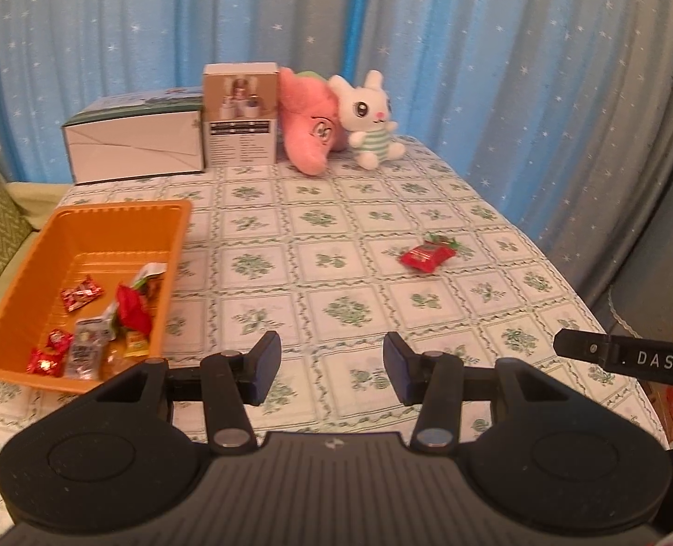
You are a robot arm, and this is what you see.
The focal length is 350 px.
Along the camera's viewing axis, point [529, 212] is 1.100 meters out.
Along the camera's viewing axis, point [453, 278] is 0.455 meters out.
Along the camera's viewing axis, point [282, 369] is 0.327 meters out.
